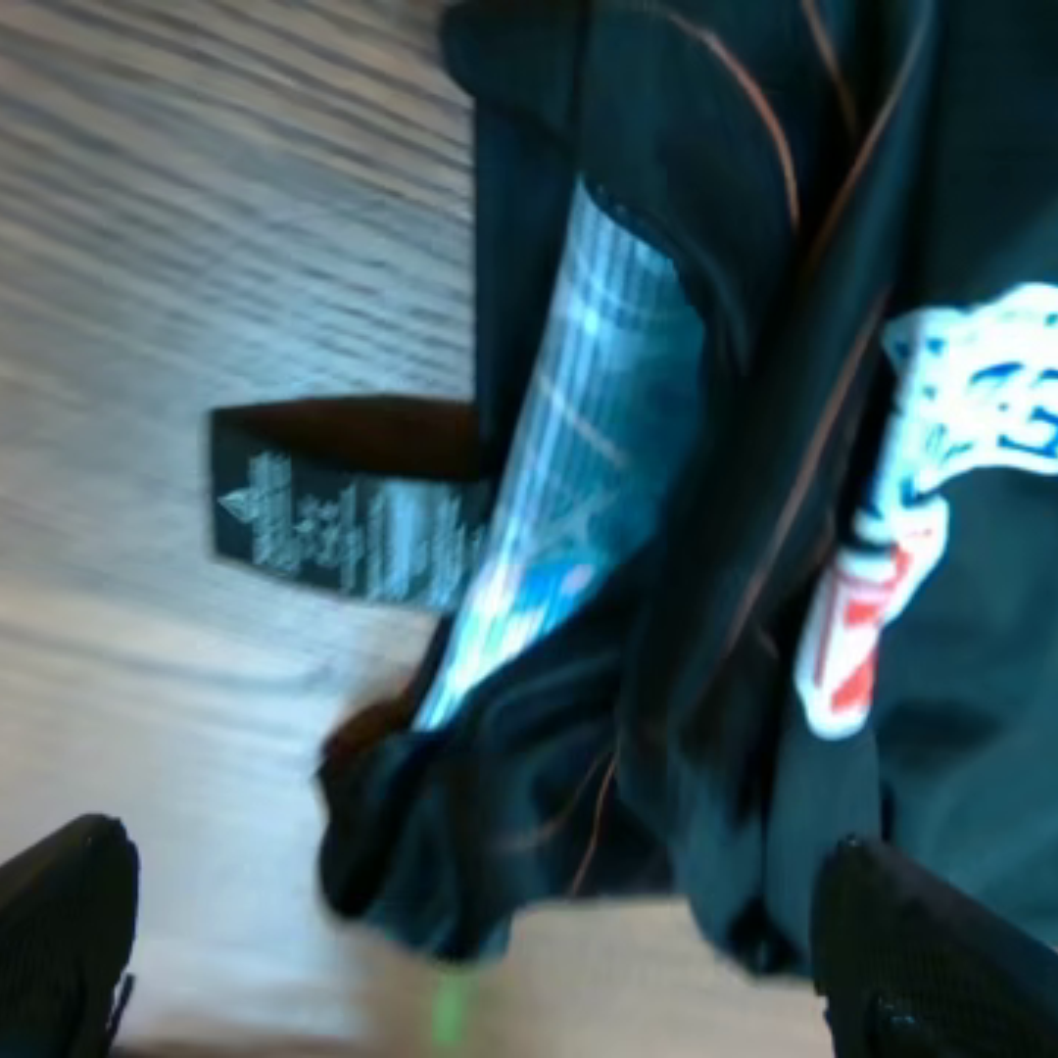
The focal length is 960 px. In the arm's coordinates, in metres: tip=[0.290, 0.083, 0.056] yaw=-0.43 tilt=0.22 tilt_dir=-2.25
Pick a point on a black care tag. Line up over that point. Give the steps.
Black care tag: pixel (371, 533)
Where the gripper would land: (500, 508)
Offset right in the picture ≈ -0.020 m
Offset up in the picture ≈ -0.008 m
Picture right, in the arm's axes = (cos(yaw), sin(yaw)) = (cos(-0.43), sin(-0.43)) = (0.909, -0.417)
Picture up, in the arm's axes = (-sin(yaw), cos(yaw)) = (0.417, 0.909)
Move = offset right * picture right + offset up * picture up = -0.020 * (0.909, -0.417) + (-0.008) * (0.417, 0.909) = (-0.022, 0.001) m
New position = tip + move = (0.290, 0.083) + (-0.022, 0.001) = (0.268, 0.084) m
Length of the move = sqrt((-0.022)^2 + 0.001^2) = 0.022 m
Lined up before moving (within 0.02 m)? 0.022 >= 0.02, so no
